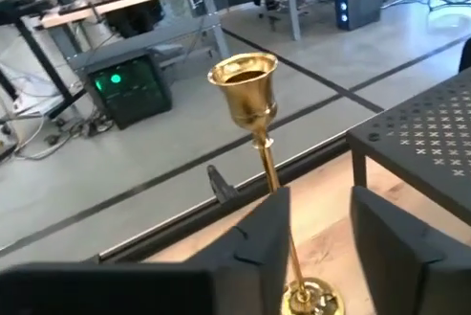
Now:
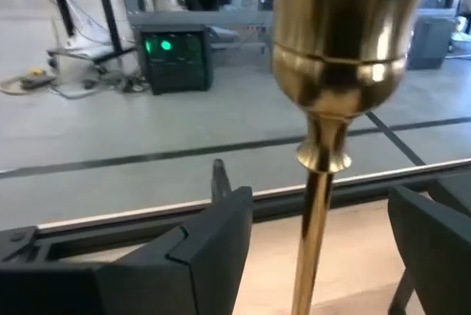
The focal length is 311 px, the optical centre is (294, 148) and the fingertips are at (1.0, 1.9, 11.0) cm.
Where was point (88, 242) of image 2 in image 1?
[133, 255]
